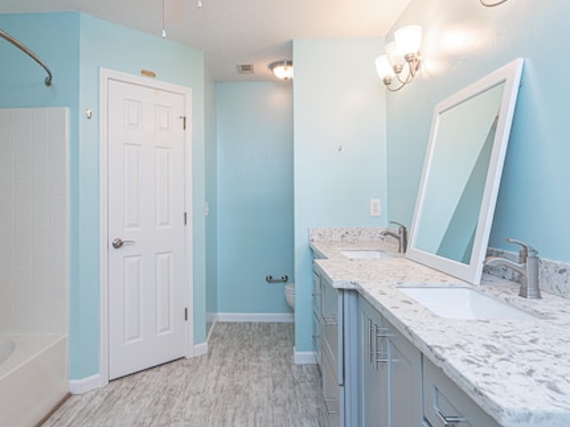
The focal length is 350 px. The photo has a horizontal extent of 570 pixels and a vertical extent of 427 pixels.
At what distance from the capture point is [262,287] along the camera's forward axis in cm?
367

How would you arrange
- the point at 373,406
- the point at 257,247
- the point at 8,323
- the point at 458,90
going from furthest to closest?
1. the point at 257,247
2. the point at 8,323
3. the point at 458,90
4. the point at 373,406

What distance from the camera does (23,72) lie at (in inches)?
82.8

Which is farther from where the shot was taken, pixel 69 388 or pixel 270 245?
pixel 270 245

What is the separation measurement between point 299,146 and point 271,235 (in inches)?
49.7

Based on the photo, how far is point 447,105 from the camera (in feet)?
5.99

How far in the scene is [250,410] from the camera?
81.2 inches

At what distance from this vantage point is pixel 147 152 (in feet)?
8.14

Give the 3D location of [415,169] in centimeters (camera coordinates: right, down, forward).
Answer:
(78, -27, 227)

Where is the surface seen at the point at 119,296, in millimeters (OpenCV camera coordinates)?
(-1151, 575, 2339)

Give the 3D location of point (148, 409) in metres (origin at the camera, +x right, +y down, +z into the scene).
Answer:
(-0.80, 1.14, 2.01)

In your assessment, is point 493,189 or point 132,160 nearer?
point 493,189

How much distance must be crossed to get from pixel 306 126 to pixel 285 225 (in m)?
1.29

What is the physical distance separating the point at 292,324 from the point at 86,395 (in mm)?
1999

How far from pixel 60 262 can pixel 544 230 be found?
8.09 feet

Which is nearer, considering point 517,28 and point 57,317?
point 517,28

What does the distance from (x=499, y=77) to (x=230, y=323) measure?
3.04 meters

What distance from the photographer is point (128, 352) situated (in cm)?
238

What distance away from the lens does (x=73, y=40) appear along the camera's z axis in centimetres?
213

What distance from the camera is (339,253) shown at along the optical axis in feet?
7.29

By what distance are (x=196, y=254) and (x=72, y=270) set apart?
930mm

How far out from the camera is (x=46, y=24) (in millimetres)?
2113

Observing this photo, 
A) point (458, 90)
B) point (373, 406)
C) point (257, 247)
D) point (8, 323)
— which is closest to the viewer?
point (373, 406)
